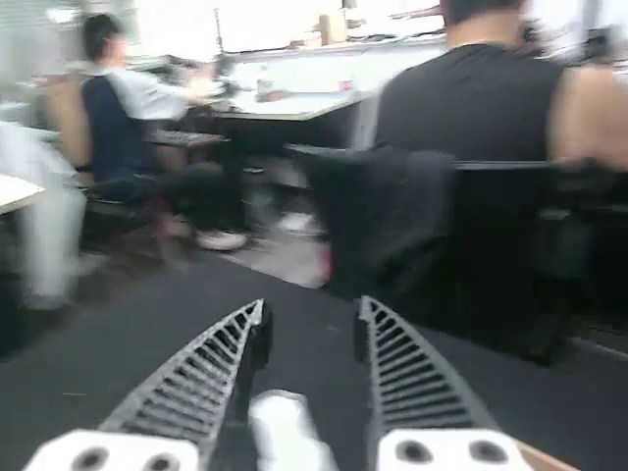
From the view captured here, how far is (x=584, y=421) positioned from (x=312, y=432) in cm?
24.2

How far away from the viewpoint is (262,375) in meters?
0.479

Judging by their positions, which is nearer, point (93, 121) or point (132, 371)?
point (132, 371)

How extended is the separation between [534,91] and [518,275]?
23.0cm

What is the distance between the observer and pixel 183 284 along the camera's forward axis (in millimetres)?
643

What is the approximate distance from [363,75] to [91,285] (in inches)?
64.51

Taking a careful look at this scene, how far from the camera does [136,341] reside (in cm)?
54.8

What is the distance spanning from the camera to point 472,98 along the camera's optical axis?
22.86 inches

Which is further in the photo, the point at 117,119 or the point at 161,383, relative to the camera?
the point at 117,119

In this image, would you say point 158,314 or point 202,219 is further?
point 202,219

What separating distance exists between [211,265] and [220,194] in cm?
145.0

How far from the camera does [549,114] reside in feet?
1.750

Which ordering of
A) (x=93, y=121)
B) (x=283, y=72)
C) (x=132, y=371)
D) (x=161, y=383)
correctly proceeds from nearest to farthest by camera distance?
(x=161, y=383) → (x=132, y=371) → (x=93, y=121) → (x=283, y=72)

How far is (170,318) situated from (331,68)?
83.25 inches

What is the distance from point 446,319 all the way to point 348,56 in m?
2.025

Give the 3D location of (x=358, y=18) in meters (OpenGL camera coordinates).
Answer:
(0.192, 1.187, -2.422)

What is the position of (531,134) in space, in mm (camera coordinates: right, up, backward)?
(253, 123, -541)

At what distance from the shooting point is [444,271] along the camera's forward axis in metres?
0.600

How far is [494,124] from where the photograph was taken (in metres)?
0.559

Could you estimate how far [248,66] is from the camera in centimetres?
270.9

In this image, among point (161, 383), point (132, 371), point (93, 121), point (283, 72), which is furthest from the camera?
point (283, 72)

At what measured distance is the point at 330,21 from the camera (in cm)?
244.8

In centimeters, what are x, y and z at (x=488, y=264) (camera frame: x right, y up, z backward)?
(21.5, -3.7, -58.0)
